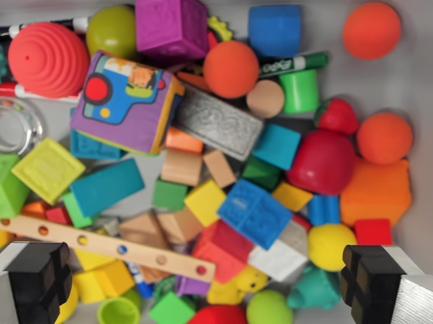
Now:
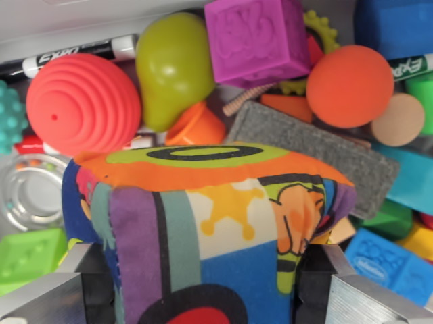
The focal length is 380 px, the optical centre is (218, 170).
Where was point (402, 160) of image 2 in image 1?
[272, 131]
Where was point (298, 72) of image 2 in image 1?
[197, 54]
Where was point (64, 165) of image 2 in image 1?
[28, 108]
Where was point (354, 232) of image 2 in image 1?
[235, 180]
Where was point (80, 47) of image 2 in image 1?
[51, 20]
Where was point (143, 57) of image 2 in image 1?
[92, 30]
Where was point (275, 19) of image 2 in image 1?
[177, 13]
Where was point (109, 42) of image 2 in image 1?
[71, 19]
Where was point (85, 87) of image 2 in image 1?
[47, 42]
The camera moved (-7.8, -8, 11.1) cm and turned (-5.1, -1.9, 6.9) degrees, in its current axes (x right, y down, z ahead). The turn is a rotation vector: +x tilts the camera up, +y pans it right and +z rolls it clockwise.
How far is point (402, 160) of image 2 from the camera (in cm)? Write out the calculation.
In image 1: (272, 131)
Lens distortion: small
Without the rotation = (272, 131) rotated by (5.1, 1.9, -6.9) degrees = (279, 89)
Parallax in x = 279 - 402 = -123 px
Pixels from centre = 279 - 218 = 61 px
Depth = (focal length * move right - pixels from centre * move ahead) / parallax = (380 * (-7.8) - 61 * 11.1) / (-123) = (-2964 - 677.1) / (-123) = -3641.1 / (-123) = 29.6 cm
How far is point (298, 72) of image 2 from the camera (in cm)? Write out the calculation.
In image 1: (197, 54)
Lens distortion: small
Without the rotation = (197, 54) rotated by (5.1, 1.9, -6.9) degrees = (193, 19)
Parallax in x = 193 - 298 = -105 px
Pixels from centre = 193 - 218 = -25 px
Depth = (focal length * move right - pixels from centre * move ahead) / parallax = (380 * (-7.8) - (-25) * 11.1) / (-105) = (-2964 - (-277.5)) / (-105) = -2686.5 / (-105) = 25.6 cm
